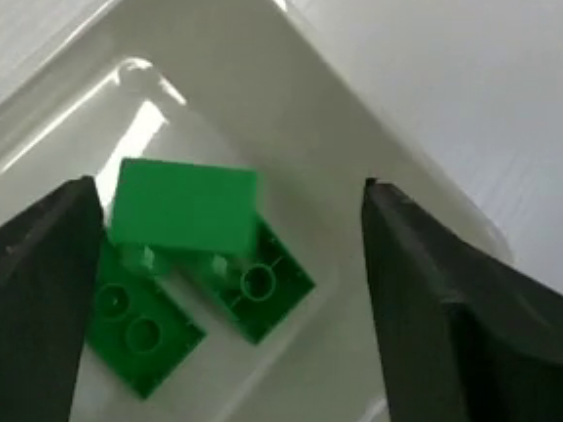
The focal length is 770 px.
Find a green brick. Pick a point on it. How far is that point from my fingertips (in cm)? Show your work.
Where the fingertips would meet: pixel (228, 197), depth: about 14.9 cm
Green brick: pixel (141, 331), depth: about 26.6 cm
Forward = object depth - fingertip depth = 26.6 - 14.9 = 11.7 cm
Right of the fingertips: about -3.6 cm
Down from the fingertips: about 6.1 cm
Total distance = sqrt(forward^2 + right^2 + down^2) = sqrt(11.7^2 + (-3.6)^2 + 6.1^2) = 13.7 cm
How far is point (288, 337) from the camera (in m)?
0.293
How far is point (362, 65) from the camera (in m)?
0.322
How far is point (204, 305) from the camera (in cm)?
28.3
